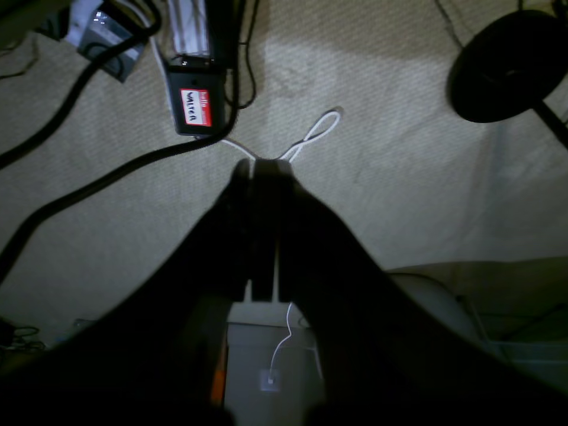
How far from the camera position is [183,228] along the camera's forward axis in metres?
1.044

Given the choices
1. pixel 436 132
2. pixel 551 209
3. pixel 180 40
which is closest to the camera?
pixel 180 40

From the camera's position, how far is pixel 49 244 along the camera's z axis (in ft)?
3.555

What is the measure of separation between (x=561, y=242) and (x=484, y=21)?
955 mm

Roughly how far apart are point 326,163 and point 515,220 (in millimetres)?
697

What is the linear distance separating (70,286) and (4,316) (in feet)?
1.718

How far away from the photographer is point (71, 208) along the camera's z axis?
3.161 feet

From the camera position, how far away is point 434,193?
38.65 inches

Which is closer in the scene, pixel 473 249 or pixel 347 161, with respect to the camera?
pixel 347 161

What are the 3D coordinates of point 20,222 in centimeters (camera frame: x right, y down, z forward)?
(-86.2, 3.2, 101.3)

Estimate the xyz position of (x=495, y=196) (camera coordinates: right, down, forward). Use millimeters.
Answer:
(634, -51, 1003)

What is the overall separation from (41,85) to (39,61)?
0.188 feet

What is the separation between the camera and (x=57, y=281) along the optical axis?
49.38 inches

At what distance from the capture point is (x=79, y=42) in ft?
1.985

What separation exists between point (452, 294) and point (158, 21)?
1483 mm

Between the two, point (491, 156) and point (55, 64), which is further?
point (491, 156)

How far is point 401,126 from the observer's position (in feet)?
2.633

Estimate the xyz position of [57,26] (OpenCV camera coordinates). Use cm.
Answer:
(-42.2, -34.6, 57.8)

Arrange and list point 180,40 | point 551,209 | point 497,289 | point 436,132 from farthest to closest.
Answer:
point 497,289 → point 551,209 → point 436,132 → point 180,40

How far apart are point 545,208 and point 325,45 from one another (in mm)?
906

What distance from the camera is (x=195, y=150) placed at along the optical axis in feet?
2.714

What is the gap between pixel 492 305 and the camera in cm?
153.6
